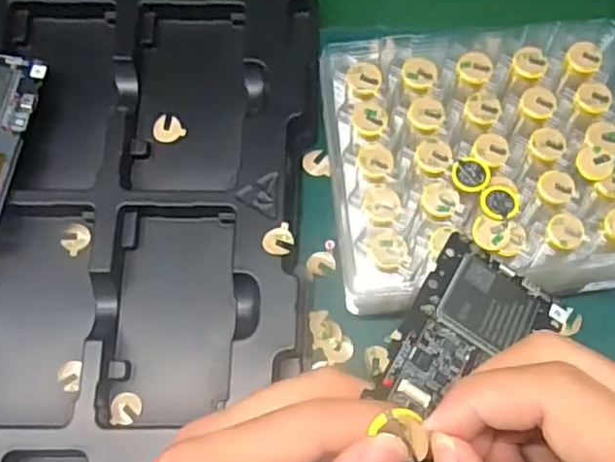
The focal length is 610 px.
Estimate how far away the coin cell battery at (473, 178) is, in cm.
32.2
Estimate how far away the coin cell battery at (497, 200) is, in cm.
31.8
